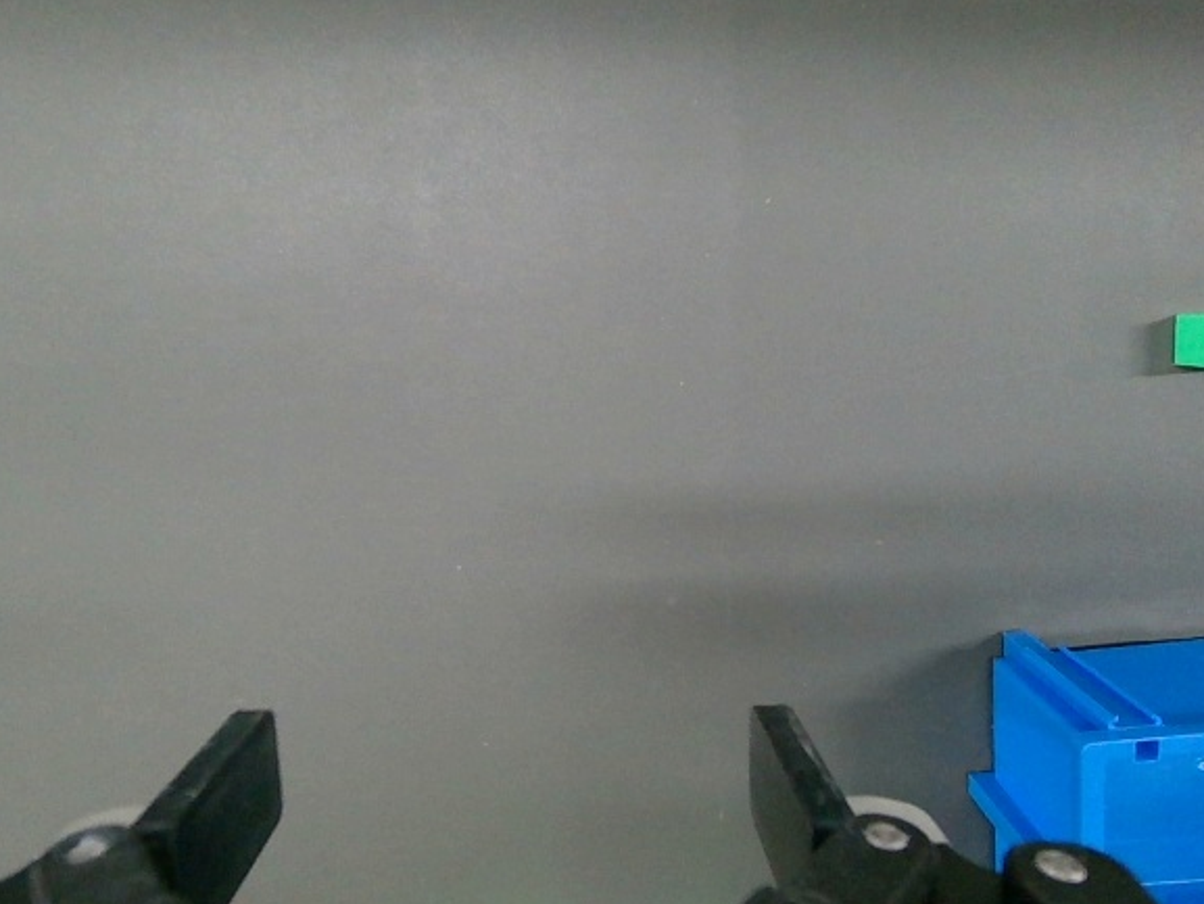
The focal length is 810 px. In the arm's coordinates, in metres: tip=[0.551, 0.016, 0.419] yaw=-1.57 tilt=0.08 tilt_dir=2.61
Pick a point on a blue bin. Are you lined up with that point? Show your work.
Blue bin: at (1111, 738)
Where the gripper would land: (578, 448)
Gap right in the picture ≈ 0.304 m
Gap up in the picture ≈ -0.150 m
Picture right, in the arm's axes = (cos(yaw), sin(yaw)) = (cos(-1.57), sin(-1.57)) = (0.001, -1.000)
Picture up, in the arm's axes = (-sin(yaw), cos(yaw)) = (1.000, 0.001)
Move = gap right * picture right + gap up * picture up = 0.304 * (0.001, -1.000) + (-0.150) * (1.000, 0.001) = (-0.150, -0.304) m
New position = tip + move = (0.551, 0.016) + (-0.150, -0.304) = (0.401, -0.288) m
Length of the move = sqrt((-0.150)^2 + (-0.304)^2) = 0.339 m
Lined up (within 0.02 m)? 0.339 >= 0.02, so no
